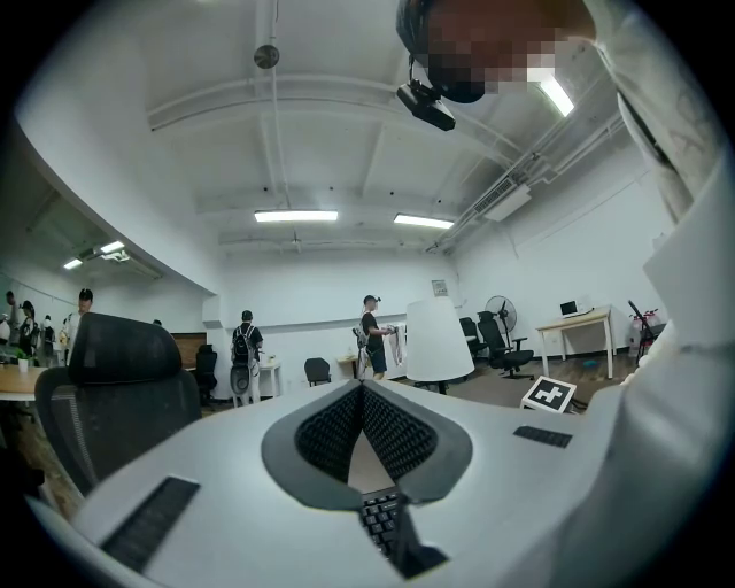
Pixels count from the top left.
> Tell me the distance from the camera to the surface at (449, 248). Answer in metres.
4.78 m.
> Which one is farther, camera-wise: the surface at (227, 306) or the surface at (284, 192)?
The surface at (227, 306).
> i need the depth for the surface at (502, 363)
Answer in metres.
1.90 m.
